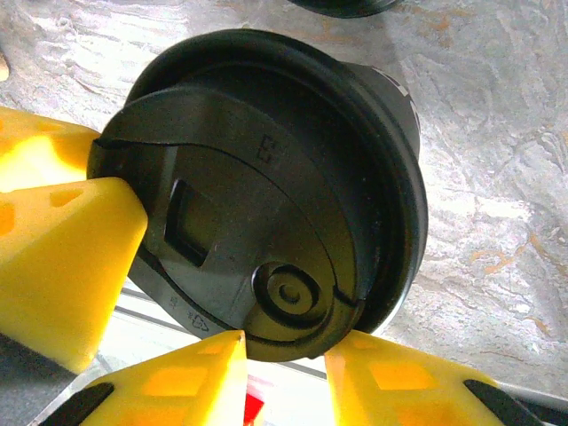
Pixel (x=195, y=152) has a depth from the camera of 2.9 in.
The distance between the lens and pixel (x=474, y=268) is 7.1 in.
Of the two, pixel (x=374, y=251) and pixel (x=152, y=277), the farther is pixel (x=152, y=277).
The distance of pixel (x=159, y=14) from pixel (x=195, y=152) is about 6.8 in.
